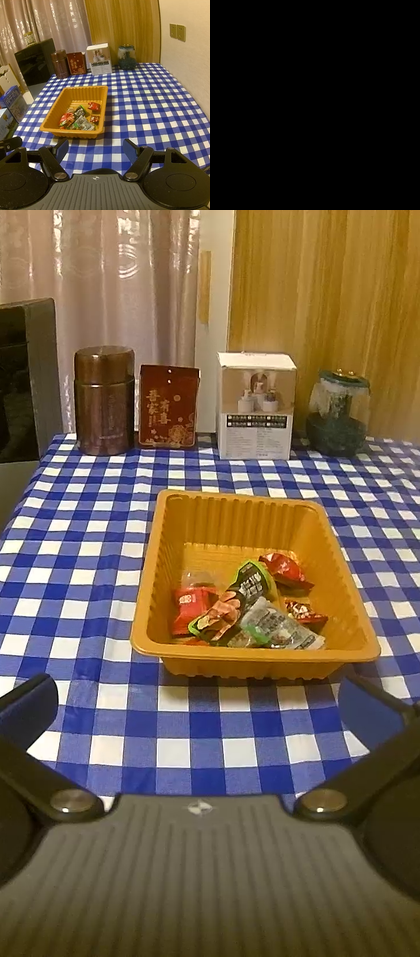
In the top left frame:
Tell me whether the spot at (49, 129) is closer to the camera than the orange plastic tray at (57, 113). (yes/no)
Yes
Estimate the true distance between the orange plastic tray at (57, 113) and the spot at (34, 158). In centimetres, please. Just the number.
40.4
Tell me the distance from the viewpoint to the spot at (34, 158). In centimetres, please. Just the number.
7.4
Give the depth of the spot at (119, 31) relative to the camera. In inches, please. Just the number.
28.0
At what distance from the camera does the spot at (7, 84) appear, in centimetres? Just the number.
113.4
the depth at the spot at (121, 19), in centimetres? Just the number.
65.8
